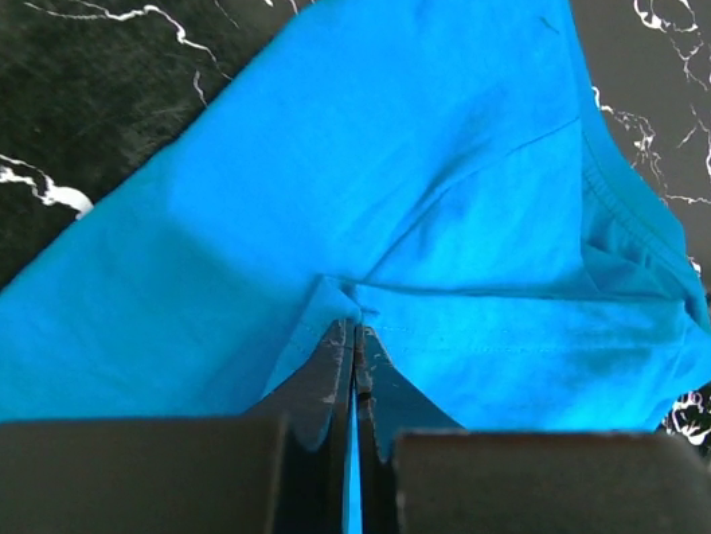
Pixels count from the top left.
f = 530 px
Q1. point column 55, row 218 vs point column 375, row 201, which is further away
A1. point column 375, row 201

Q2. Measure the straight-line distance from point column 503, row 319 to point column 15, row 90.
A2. ~0.161 metres

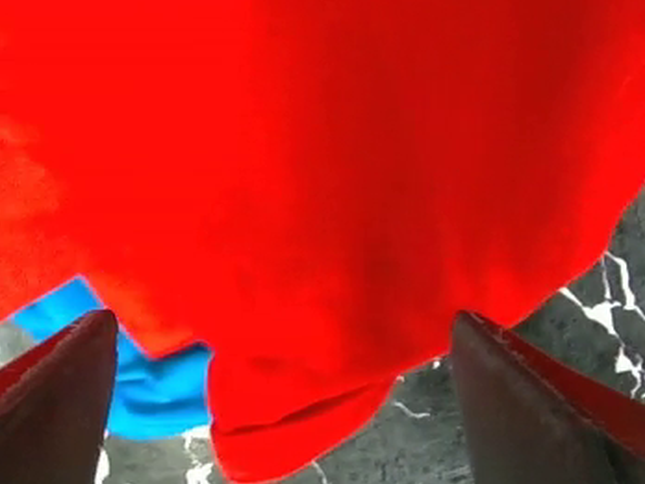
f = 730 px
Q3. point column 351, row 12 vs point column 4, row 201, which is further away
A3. point column 4, row 201

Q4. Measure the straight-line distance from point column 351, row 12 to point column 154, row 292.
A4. ~0.089 metres

